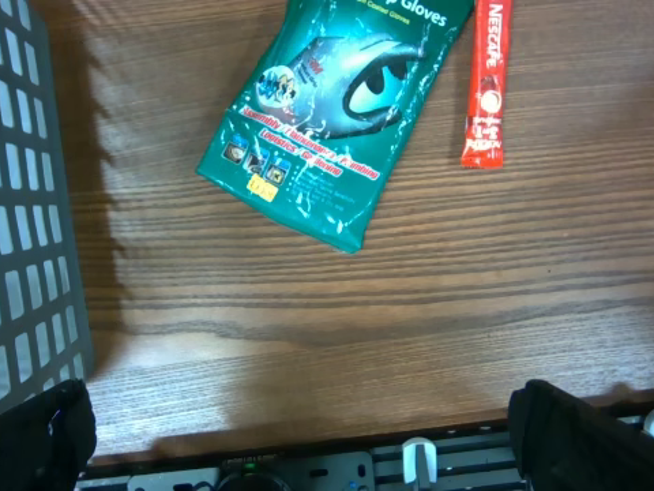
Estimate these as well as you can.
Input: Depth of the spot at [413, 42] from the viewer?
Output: Close to 0.337 m.
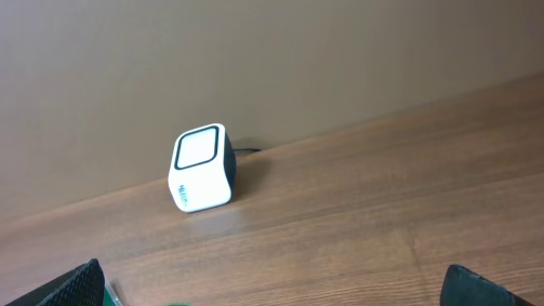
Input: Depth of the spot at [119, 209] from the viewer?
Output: Close to 0.627 m.
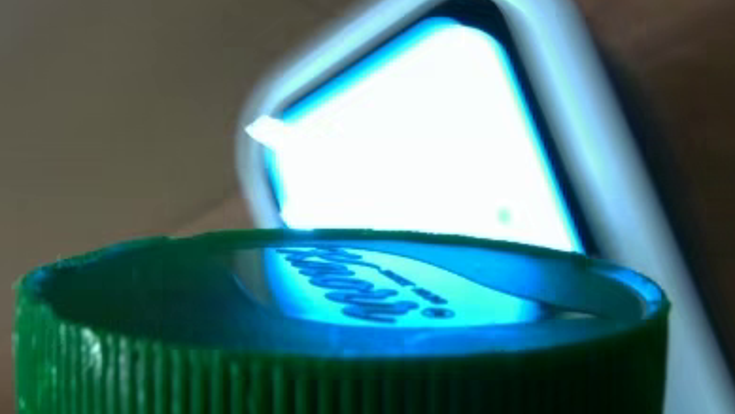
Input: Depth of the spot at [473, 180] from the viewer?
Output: Close to 0.126 m.
